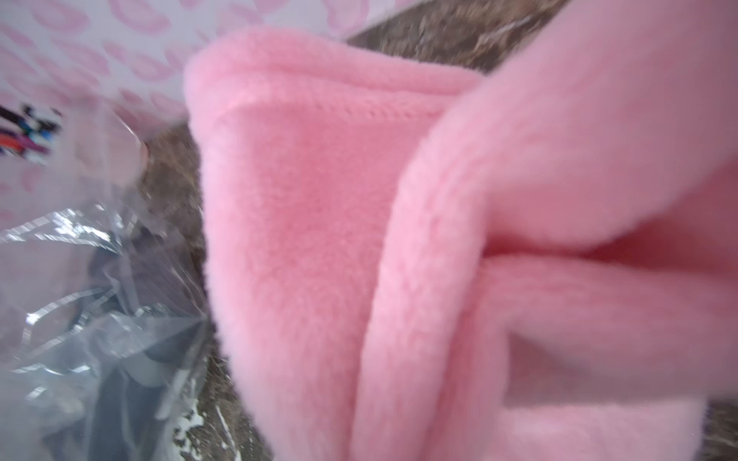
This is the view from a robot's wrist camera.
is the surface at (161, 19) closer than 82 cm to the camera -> yep
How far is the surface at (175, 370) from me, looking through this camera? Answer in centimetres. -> 33.1 cm
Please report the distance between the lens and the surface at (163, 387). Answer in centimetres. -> 32.3 cm
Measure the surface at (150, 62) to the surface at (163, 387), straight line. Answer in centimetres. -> 43.2 cm
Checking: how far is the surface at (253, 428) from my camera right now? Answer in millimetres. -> 297 mm
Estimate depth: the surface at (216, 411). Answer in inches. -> 12.8 in
